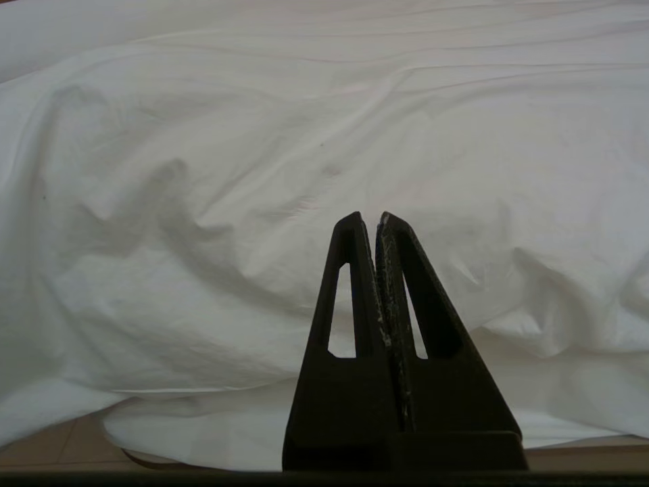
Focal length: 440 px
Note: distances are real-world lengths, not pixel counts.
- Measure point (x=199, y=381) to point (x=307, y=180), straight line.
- The distance is about 179mm.
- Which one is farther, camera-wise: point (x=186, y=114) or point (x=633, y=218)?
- I think point (x=186, y=114).
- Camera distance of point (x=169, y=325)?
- It's 334mm away.
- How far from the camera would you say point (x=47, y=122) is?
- 327mm.
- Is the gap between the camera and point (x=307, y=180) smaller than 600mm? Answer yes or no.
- Yes
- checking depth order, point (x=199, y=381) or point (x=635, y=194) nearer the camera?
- point (x=635, y=194)
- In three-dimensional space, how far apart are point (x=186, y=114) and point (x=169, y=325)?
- About 158mm.
